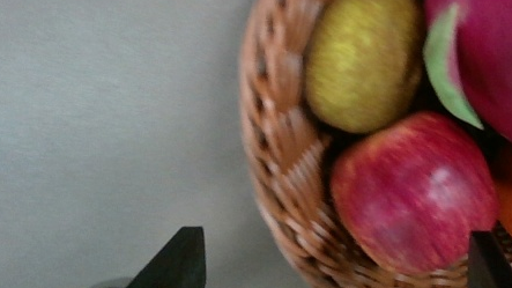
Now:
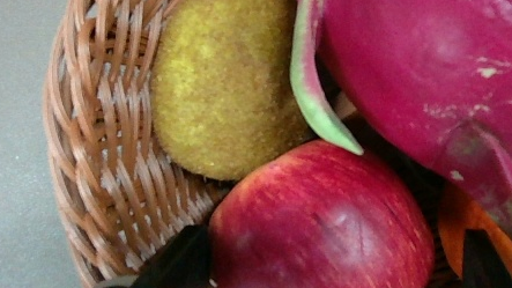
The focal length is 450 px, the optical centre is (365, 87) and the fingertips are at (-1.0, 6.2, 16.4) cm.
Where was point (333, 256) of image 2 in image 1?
[441, 202]
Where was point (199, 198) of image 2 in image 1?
[318, 141]
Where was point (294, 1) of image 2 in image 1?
[422, 5]
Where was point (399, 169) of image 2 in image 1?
[476, 139]
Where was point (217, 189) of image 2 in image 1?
[329, 134]
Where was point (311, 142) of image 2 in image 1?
[416, 115]
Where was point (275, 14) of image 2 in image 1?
[411, 13]
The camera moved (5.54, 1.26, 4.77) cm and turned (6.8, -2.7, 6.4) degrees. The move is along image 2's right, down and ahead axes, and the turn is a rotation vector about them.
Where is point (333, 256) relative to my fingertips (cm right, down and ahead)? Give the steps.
Same point in image 1: (441, 202)
Lens distortion: small
With the camera's turn undone = (441, 202) rotated by (-6.8, 2.7, -6.4) degrees = (482, 251)
Shift in x = 482 - 333 = 149 px
Pixels from centre = 482 - 365 = 117 px
Depth = (focal length × move right - pixels from centre × move ahead) / shift = (450 × 5.54 - 117 × 4.77) / 149 = (2493 - 558.09) / 149 = 1934.91 / 149 = 13.0 cm
Right of the camera = (x - centre x) × depth / focal length = (333 - 365) × 13.0 / 450 = -0.9 cm
Down from the camera = (y - centre y) × depth / focal length = (256 - 87) × 13.0 / 450 = 4.9 cm
Offset = (right, down, depth) - fingertips = (-0.9, 4.9, 13.0) - (-1.0, 6.2, 16.4) = (0.1, -1.3, -3.4) cm
Between the fingers? maybe
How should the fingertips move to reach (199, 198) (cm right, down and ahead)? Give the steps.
Same point in image 1: (318, 141)
Lens distortion: small
With the camera's turn undone = (318, 141) rotated by (-6.8, 2.7, -6.4) degrees = (348, 200)
Shift in x = 348 - 199 = 149 px
Pixels from centre = 348 - 365 = -17 px
Depth = (focal length × move right - pixels from centre × move ahead) / shift = (450 × 5.54 - (-17) × 4.77) / 149 = (2493 - (-81.09)) / 149 = 2574.09 / 149 = 17.3 cm
Right of the camera = (x - centre x) × depth / focal length = (199 - 365) × 17.3 / 450 = -6.4 cm
Down from the camera = (y - centre y) × depth / focal length = (198 - 87) × 17.3 / 450 = 4.3 cm
Offset = (right, down, depth) - fingertips = (-6.4, 4.3, 17.3) - (-1.0, 6.2, 16.4) = (-5.4, -1.9, 0.9) cm
Between the fingers? no
